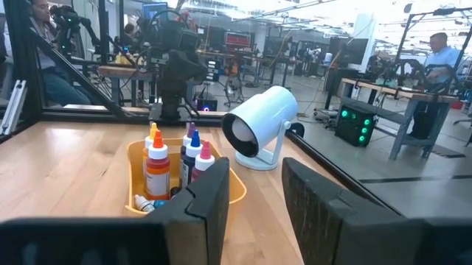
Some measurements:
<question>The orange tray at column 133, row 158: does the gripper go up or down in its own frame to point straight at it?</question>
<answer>down</answer>
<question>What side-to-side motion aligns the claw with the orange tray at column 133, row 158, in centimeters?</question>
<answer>18.5 left</answer>
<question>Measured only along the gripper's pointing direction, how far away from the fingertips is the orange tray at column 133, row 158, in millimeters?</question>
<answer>272</answer>
